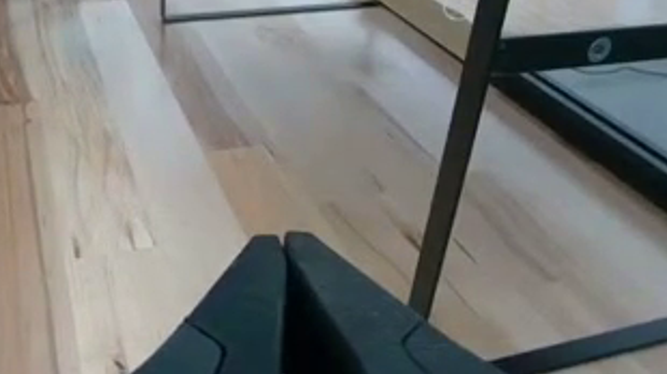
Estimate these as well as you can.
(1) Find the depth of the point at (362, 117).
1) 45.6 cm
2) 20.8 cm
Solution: 1
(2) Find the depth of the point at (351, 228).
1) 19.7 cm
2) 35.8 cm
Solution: 2
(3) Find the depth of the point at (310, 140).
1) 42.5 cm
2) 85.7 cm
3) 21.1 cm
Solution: 1
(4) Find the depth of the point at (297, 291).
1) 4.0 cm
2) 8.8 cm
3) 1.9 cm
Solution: 2
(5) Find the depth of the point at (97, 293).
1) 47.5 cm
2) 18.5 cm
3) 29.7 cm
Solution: 3
